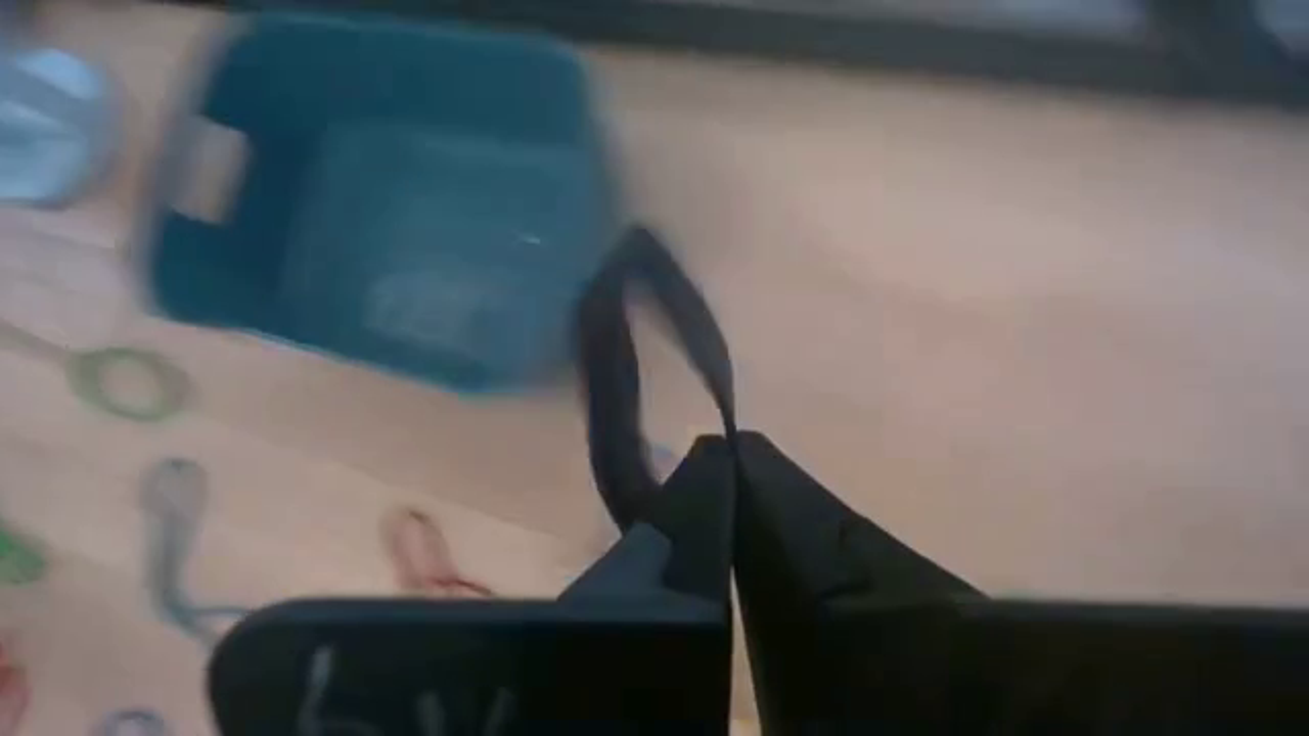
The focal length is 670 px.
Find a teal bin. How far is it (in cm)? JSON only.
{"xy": [401, 254], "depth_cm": 34.4}
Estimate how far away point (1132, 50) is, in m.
0.266
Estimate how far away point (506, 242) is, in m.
0.330
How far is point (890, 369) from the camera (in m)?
0.279
